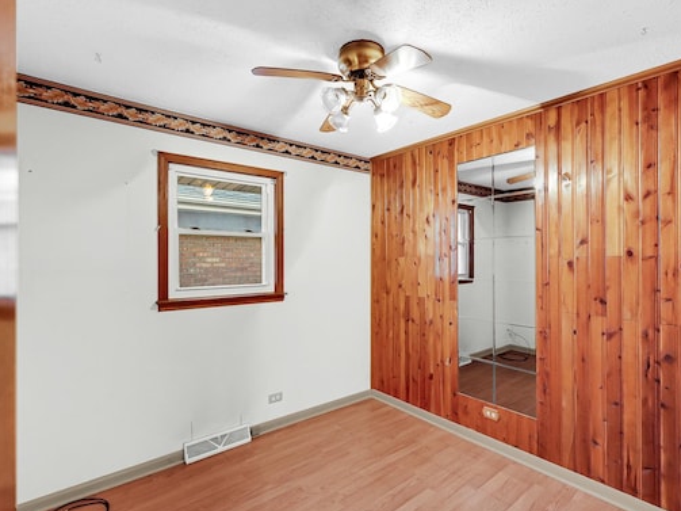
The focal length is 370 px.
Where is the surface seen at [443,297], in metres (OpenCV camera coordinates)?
(0.88, 0.36, 3.14)

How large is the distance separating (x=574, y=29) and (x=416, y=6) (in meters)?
0.76

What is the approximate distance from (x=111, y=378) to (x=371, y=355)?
7.48ft

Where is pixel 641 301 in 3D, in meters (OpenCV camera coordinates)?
(1.71, 0.26, 2.05)

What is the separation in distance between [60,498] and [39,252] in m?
1.43

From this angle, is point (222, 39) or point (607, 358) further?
point (607, 358)

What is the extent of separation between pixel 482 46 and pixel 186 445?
10.0 ft

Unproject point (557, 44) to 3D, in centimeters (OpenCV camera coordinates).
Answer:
(106, -102, 181)

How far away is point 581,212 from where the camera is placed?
2303mm

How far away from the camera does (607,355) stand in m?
2.18

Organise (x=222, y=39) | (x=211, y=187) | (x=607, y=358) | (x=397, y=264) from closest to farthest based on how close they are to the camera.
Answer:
(x=222, y=39), (x=607, y=358), (x=211, y=187), (x=397, y=264)

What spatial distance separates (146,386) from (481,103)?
116 inches

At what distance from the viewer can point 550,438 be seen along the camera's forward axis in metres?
2.42

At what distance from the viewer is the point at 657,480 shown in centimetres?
196

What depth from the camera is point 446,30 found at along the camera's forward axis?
1.71m

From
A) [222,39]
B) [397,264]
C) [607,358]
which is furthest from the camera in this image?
[397,264]

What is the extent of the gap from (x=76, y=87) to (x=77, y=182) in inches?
21.9

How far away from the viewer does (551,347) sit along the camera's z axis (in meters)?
2.44

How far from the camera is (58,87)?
225cm

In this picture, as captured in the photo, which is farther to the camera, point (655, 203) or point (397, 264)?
point (397, 264)

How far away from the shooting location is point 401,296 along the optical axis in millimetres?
3517

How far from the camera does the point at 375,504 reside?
2155mm
